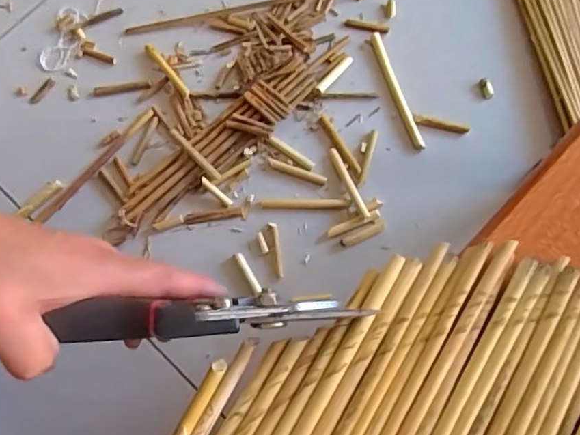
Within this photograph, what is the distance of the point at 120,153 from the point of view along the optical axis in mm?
579

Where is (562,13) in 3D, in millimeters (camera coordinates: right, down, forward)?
(305, -228, 592)

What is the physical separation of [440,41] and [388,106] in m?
0.10

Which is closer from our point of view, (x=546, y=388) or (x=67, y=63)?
(x=546, y=388)

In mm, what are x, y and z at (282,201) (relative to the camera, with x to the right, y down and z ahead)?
(-8, -17, 568)

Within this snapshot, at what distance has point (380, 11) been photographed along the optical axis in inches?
24.24

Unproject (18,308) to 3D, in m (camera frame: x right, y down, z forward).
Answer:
(-0.123, 0.041, 0.252)

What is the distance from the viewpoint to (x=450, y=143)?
576mm

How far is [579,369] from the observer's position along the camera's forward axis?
288 mm

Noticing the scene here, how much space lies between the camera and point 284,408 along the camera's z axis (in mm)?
296

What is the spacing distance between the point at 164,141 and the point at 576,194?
0.41 metres

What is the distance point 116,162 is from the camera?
0.58 m

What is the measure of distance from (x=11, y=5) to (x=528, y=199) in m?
0.59

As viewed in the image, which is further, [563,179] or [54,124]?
[54,124]

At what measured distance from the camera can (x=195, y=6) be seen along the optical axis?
0.62m

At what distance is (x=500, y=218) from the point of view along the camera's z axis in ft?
1.05

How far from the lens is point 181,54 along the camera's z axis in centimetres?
60.8

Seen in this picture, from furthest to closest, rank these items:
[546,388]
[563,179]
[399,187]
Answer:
1. [399,187]
2. [563,179]
3. [546,388]

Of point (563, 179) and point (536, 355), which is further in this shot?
point (563, 179)

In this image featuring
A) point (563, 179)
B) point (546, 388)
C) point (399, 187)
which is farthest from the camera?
point (399, 187)

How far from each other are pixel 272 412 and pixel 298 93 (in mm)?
371

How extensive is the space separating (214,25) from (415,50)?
22.8 centimetres

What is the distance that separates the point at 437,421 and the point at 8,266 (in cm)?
22.7
